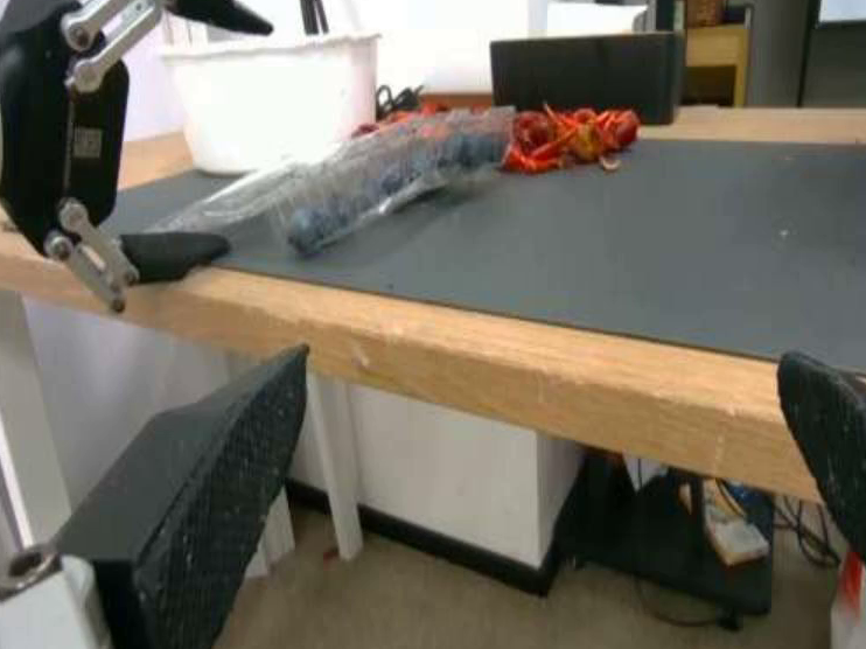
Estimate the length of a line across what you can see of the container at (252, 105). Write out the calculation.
Real size ≈ 18.0 cm
Endpoints: (183, 110), (373, 99)
Size in the image = √((373 - 183)² + (110 - 99)²) = 190 px
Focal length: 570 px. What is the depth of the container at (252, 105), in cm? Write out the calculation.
Depth = focal length · real size / size in the image = 570 · 18.0 / 190 = 54.0 cm
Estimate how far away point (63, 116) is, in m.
0.266
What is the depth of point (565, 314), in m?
0.256
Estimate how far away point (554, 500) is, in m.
1.213
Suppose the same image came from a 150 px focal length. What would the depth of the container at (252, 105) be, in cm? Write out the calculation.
Depth = focal length · real size / size in the image = 150 · 18.0 / 190 = 14.2 cm
